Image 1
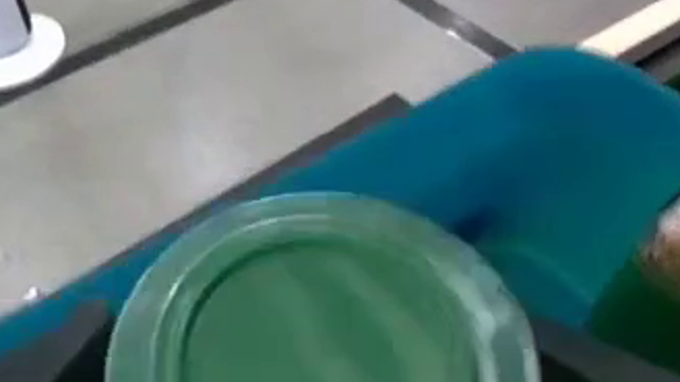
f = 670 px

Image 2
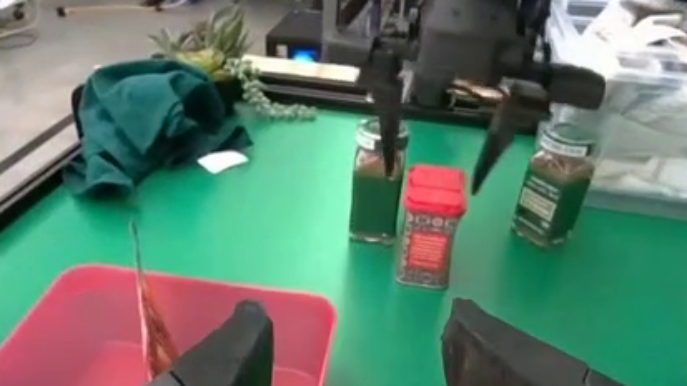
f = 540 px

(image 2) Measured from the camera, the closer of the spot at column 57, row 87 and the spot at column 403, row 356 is the spot at column 403, row 356.
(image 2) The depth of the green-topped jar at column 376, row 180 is forty-eight centimetres.
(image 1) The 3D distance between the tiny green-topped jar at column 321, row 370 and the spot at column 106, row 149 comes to one hundred forty-six centimetres.
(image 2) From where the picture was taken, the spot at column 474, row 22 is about thirty-three centimetres away.
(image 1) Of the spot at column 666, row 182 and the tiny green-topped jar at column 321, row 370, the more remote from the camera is the spot at column 666, row 182.
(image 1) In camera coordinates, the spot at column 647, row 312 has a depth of fourteen centimetres.
